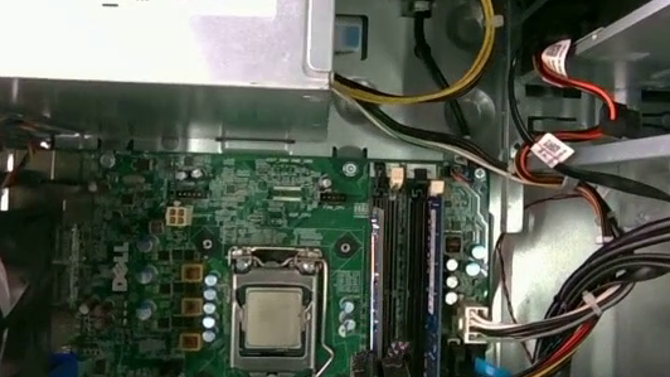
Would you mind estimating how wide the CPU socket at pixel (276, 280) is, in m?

0.046 m

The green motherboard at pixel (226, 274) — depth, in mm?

271 mm

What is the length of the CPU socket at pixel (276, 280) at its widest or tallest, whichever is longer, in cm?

6.7 cm

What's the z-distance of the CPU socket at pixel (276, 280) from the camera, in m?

0.268 m

